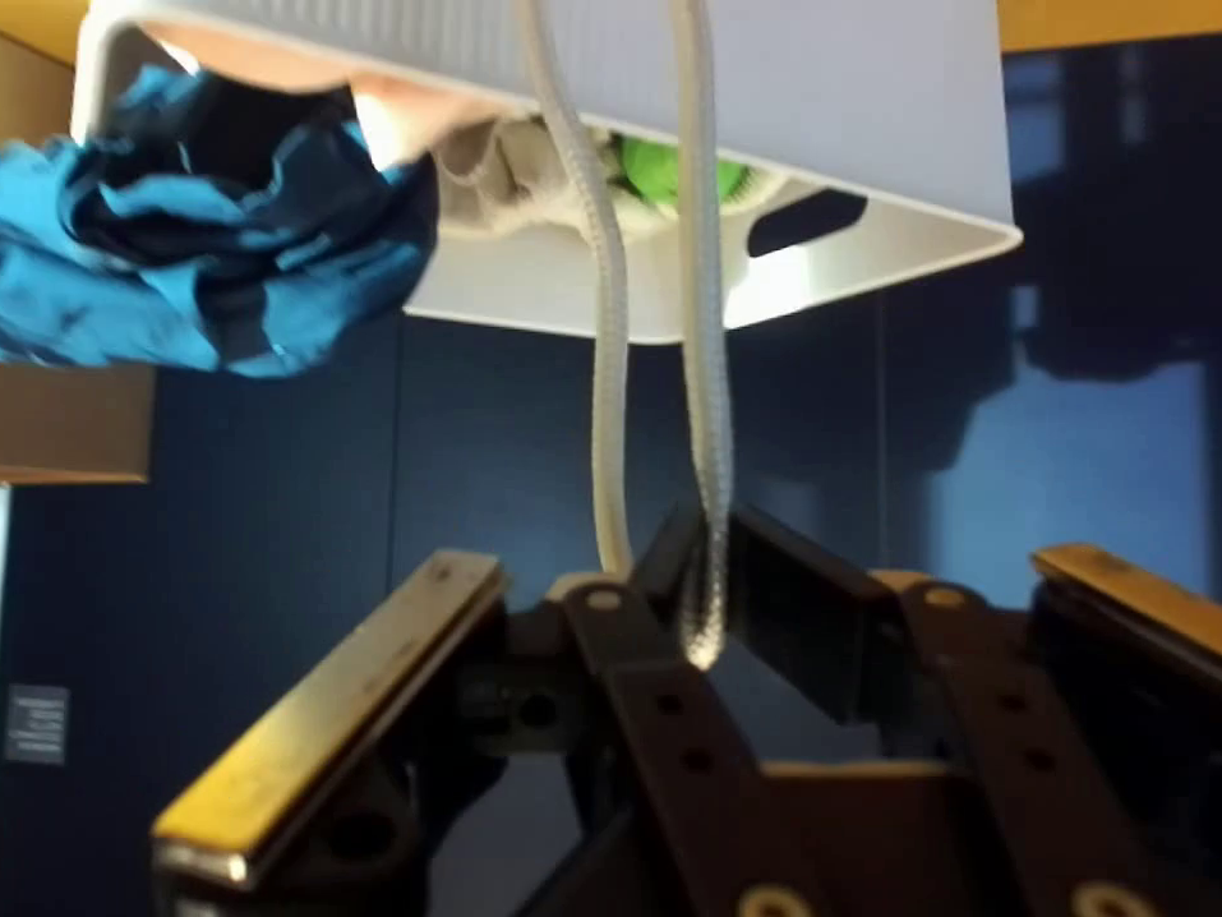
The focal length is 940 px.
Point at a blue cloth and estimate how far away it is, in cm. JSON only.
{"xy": [115, 257], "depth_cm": 33.3}
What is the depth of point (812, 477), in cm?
103.2
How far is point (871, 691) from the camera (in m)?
0.136
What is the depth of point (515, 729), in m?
0.124
